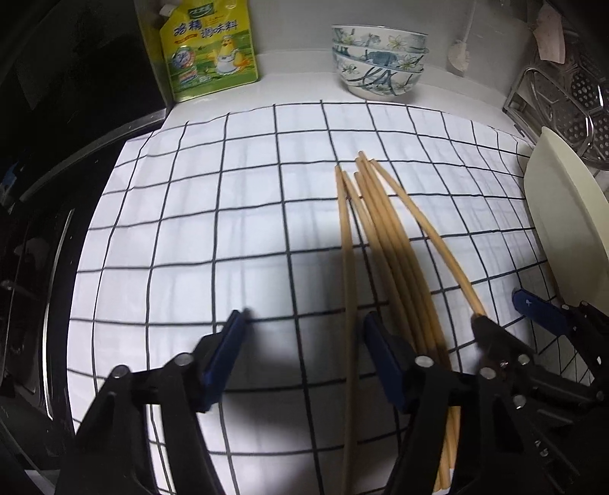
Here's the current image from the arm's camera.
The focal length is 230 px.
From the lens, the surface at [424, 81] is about 28.7 cm away.
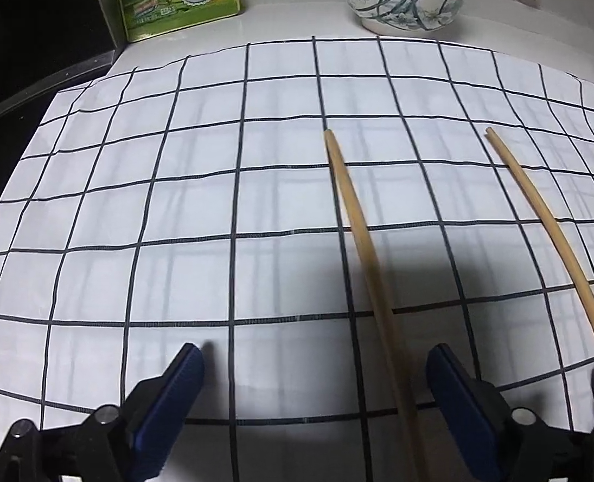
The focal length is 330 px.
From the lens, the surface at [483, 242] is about 13.6 cm away.
